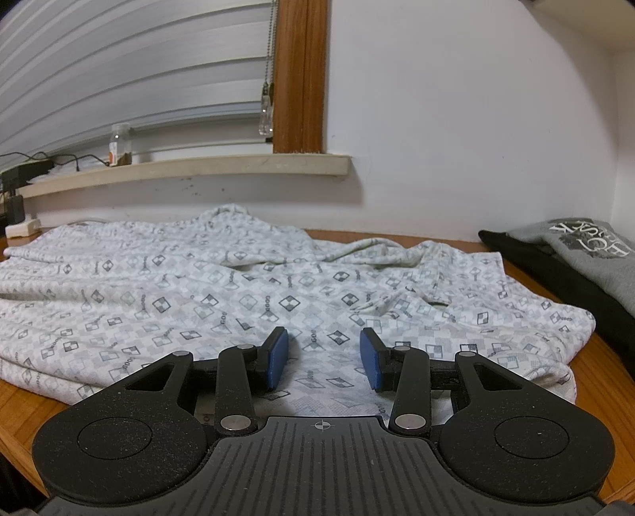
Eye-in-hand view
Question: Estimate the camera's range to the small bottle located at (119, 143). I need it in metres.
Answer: ~0.438 metres

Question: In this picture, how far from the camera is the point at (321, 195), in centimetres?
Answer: ~43.2 centimetres

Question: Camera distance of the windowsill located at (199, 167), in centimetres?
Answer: ~39.1 centimetres

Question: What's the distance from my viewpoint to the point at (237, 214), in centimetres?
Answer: ~39.9 centimetres

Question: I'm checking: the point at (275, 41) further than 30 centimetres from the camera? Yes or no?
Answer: Yes

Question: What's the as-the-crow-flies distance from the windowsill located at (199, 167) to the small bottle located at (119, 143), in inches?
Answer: ~9.3 inches

